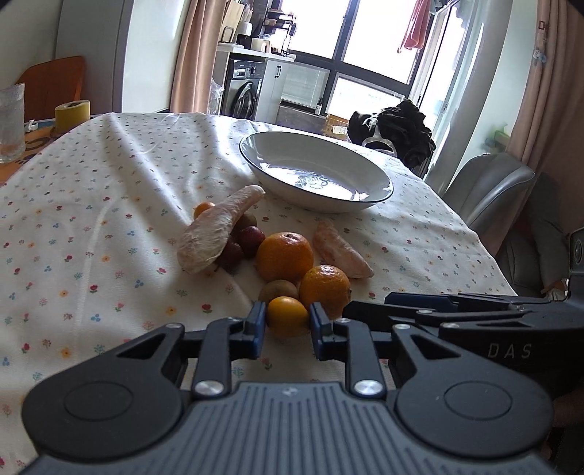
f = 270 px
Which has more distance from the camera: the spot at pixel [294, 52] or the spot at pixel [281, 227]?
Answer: the spot at pixel [294, 52]
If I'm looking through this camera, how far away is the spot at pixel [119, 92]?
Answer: 740 millimeters
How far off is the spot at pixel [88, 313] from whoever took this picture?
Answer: 141 millimeters
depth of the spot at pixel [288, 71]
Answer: 2397 millimeters
